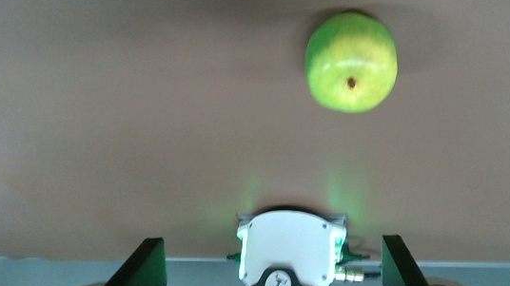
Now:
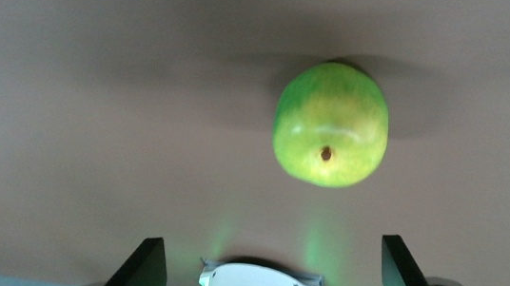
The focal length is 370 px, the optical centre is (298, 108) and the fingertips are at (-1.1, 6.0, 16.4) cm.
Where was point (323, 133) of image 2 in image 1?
[348, 66]
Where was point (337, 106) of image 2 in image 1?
[357, 42]
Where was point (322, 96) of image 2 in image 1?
[344, 36]
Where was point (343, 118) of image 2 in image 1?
[363, 51]
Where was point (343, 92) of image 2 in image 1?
[360, 31]
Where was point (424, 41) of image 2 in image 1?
out of view
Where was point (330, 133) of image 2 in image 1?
[353, 65]
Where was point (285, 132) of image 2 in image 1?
[318, 69]
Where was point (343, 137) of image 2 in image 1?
[364, 67]
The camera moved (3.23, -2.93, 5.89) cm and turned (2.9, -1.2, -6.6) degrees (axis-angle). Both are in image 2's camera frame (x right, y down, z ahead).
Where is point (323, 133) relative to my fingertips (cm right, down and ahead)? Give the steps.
Match in image 1: (348, 66)
Lens distortion: small
With the camera's turn undone = (348, 66) rotated by (-2.9, 1.2, 6.6) degrees = (359, 91)
Parallax in y = 91 - 133 = -42 px
Pixels from centre = 91 - 108 = -17 px
Depth = (focal length * move down - pixels from centre * move ahead) / parallax = (370 * (-2.93) - (-17) * 5.89) / (-42) = (-1084.1 - (-100.13)) / (-42) = -983.97 / (-42) = 23.4 cm
Right of the camera = (x - centre x) * depth / focal length = (323 - 298) * 23.4 / 370 = 1.6 cm
Down from the camera = (y - centre y) * depth / focal length = (133 - 108) * 23.4 / 370 = 1.6 cm
Offset = (right, down, depth) - fingertips = (1.6, 1.6, 23.4) - (-1.1, 6.0, 16.4) = (2.7, -4.4, 7.0) cm
Would closing now pinch that exact spot? no
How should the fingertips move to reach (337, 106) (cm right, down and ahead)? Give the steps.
Match in image 1: (357, 42)
Lens distortion: small
With the camera's turn undone = (357, 42) rotated by (-2.9, 1.2, 6.6) degrees = (371, 69)
Parallax in y = 69 - 106 = -37 px
Pixels from centre = 69 - 108 = -39 px
Depth = (focal length * move down - pixels from centre * move ahead) / parallax = (370 * (-2.93) - (-39) * 5.89) / (-37) = (-1084.1 - (-229.71)) / (-37) = -854.39 / (-37) = 23.1 cm
Right of the camera = (x - centre x) * depth / focal length = (337 - 298) * 23.1 / 370 = 2.4 cm
Down from the camera = (y - centre y) * depth / focal length = (106 - 108) * 23.1 / 370 = -0.1 cm
Offset = (right, down, depth) - fingertips = (2.4, -0.1, 23.1) - (-1.1, 6.0, 16.4) = (3.5, -6.1, 6.7) cm
Would closing now pinch that exact spot? no
